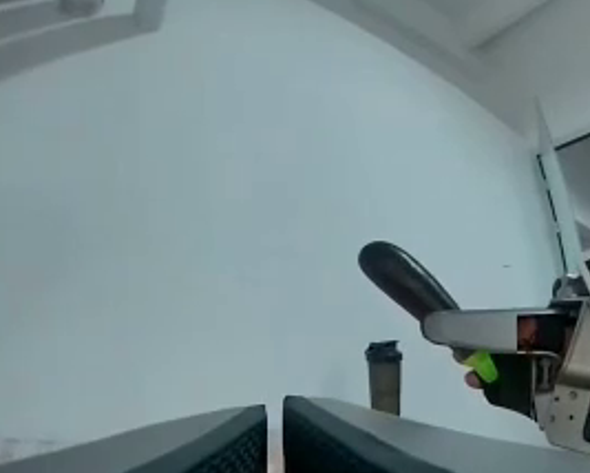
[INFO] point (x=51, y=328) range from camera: 0.61 m
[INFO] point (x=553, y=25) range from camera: 2.08 m
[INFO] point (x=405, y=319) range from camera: 1.14 m
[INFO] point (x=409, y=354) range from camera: 1.11 m
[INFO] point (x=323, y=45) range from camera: 1.30 m
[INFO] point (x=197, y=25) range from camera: 1.00 m
